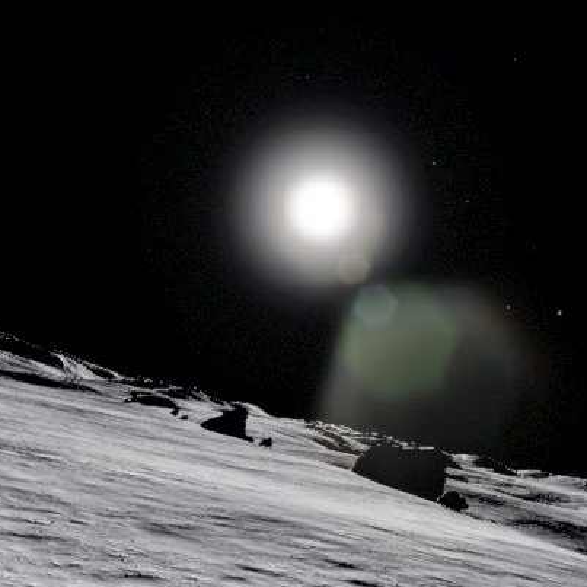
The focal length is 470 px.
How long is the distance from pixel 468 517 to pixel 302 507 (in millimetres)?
21617

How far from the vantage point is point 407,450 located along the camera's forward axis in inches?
2422

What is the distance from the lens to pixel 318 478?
36.9 metres

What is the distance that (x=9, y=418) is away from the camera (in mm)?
34343

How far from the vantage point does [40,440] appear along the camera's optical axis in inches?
989

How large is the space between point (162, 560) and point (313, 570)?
261cm

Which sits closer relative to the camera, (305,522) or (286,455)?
(305,522)

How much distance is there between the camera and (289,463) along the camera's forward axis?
46.9 m

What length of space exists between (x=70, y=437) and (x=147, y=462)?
337 inches

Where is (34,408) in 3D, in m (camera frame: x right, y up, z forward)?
(-24.69, -11.60, 50.55)

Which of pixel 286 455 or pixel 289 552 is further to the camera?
pixel 286 455

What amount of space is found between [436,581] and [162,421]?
2841 inches

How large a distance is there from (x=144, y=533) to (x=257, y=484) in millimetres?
15136

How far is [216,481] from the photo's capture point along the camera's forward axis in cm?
2105

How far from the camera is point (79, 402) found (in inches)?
3099

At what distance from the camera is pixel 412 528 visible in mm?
16803

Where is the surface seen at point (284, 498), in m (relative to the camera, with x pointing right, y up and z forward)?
(-0.13, -8.15, 18.60)

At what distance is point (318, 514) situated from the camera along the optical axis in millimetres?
15477

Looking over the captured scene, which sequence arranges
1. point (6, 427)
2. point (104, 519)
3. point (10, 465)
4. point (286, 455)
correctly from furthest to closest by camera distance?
point (286, 455)
point (6, 427)
point (10, 465)
point (104, 519)

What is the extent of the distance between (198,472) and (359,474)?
40.8m

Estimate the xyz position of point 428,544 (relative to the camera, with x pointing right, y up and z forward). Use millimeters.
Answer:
(4152, -7573, 13534)

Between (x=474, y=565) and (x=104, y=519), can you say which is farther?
(x=474, y=565)

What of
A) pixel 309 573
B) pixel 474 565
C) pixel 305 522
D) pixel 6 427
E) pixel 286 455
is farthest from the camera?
pixel 286 455
